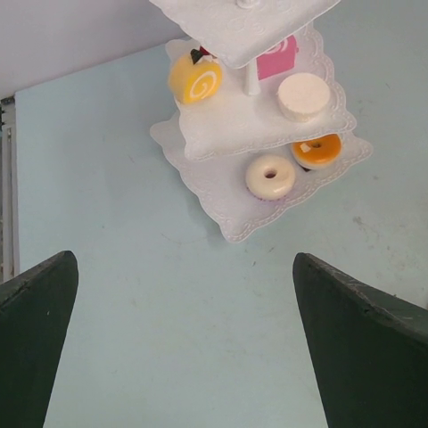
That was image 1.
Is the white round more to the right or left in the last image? Right.
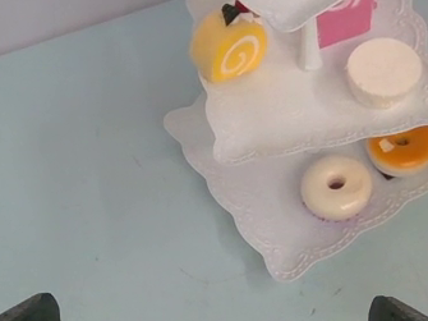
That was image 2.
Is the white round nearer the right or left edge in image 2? Right.
